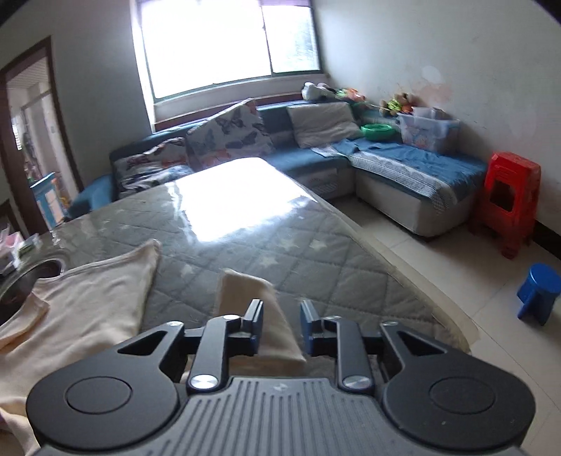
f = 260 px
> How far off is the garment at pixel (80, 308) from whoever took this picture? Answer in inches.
The distance from the camera to the garment at pixel (80, 308) is 10.0 in.
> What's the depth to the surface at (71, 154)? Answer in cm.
The distance from the camera to the surface at (71, 154) is 161.8 cm.
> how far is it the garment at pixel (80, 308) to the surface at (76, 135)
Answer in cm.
distance from the garment at pixel (80, 308) to the surface at (76, 135) is roughly 221.9 cm
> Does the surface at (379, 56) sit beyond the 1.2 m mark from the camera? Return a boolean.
True
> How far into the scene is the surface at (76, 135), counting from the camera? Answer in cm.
The surface at (76, 135) is at a depth of 156.6 cm.
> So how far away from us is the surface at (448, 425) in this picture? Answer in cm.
Relative to the camera, the surface at (448, 425) sits at a depth of 3.6 cm.
